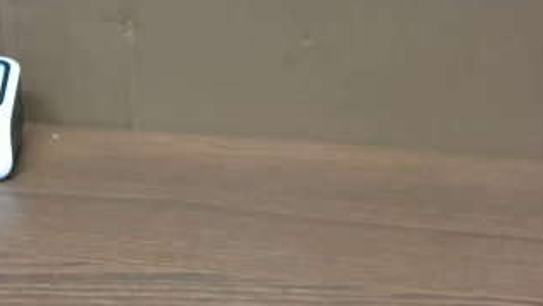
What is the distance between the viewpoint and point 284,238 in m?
0.455

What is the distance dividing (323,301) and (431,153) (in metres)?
0.296

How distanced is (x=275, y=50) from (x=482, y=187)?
9.83 inches

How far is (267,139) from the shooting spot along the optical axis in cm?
63.4

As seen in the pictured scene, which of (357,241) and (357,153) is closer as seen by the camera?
(357,241)

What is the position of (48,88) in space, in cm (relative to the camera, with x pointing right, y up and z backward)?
(-25.9, 7.6, -62.3)

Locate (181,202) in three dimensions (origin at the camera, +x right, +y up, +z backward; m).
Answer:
(-0.081, -0.044, -0.494)

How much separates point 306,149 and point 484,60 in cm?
20.5

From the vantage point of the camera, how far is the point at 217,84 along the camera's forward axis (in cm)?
61.5

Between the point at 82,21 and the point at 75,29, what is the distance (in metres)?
0.013

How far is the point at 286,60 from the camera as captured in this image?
0.601 metres

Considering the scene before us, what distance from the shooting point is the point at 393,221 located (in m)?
0.493

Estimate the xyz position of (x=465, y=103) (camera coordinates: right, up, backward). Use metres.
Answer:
(0.207, 0.053, -0.616)

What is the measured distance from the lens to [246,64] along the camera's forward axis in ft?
1.980

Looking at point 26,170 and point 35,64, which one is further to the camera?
point 35,64

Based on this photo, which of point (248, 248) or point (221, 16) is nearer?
point (248, 248)

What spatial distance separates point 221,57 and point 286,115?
98mm

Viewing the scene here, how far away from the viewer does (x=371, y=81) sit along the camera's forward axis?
608 mm

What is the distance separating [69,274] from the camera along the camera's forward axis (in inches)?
15.45

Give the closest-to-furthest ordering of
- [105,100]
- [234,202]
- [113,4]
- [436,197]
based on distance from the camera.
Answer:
1. [234,202]
2. [436,197]
3. [113,4]
4. [105,100]

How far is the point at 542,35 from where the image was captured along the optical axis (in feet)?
1.909

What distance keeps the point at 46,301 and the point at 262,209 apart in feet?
0.658

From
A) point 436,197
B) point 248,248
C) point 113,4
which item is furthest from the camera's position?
point 113,4
